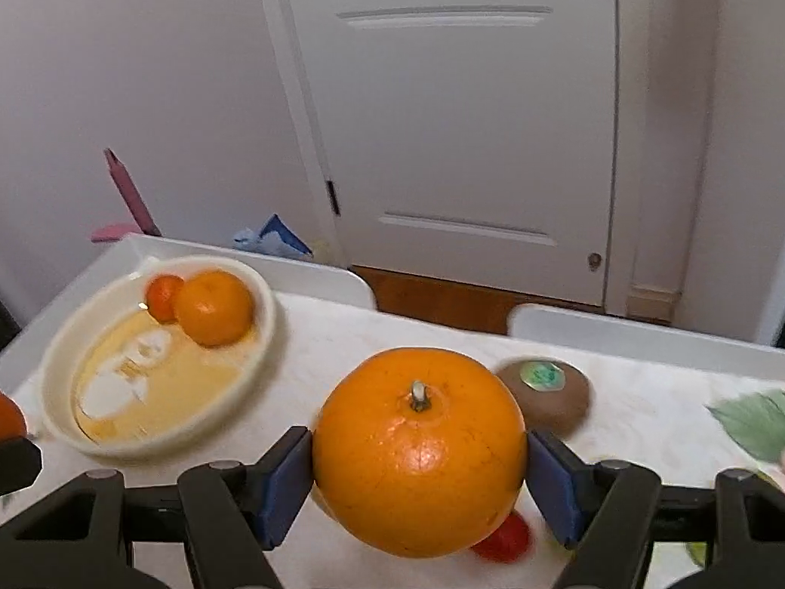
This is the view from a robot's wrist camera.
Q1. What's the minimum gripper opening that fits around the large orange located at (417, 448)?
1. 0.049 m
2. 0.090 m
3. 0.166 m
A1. 1

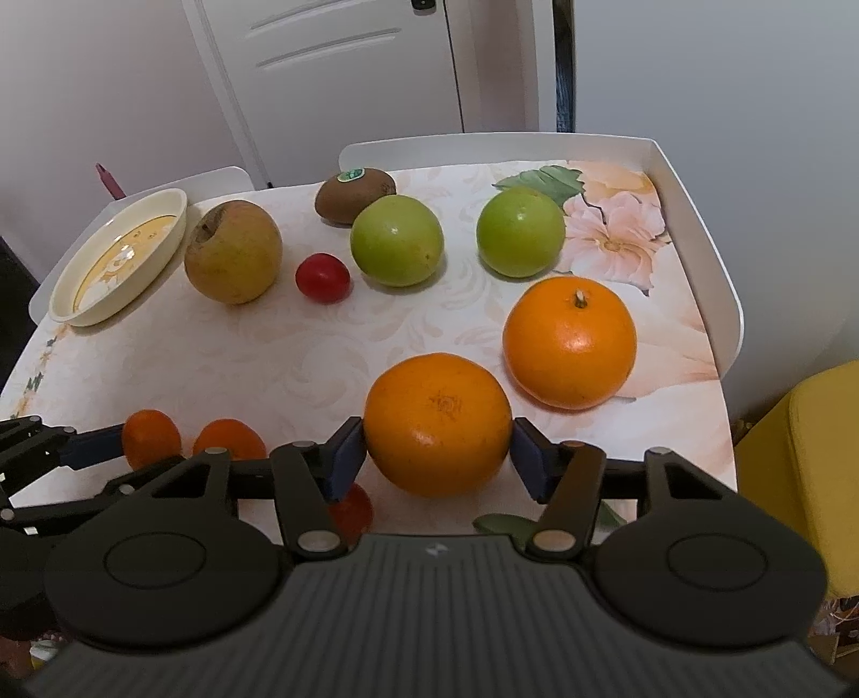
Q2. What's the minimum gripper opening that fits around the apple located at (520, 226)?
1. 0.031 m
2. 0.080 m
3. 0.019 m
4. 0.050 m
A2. 4

